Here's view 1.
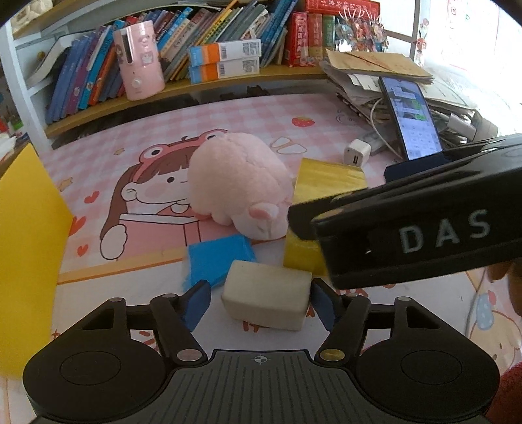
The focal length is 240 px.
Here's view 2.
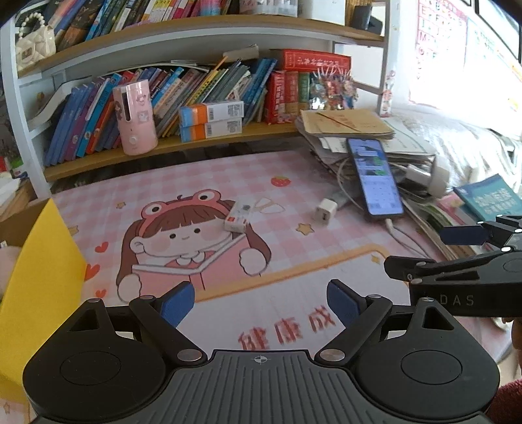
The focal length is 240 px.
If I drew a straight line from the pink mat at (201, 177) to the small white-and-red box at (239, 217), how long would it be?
Around 17.6 cm
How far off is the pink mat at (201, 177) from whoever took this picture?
Around 47.4 cm
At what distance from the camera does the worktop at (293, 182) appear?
Around 46.2 cm
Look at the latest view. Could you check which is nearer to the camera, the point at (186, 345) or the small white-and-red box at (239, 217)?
The point at (186, 345)
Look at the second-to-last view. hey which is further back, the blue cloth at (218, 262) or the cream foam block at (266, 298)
The blue cloth
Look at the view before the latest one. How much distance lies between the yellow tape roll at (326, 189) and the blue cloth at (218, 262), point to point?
Around 10.3 cm
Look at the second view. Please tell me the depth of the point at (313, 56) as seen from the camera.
Around 54.2 cm
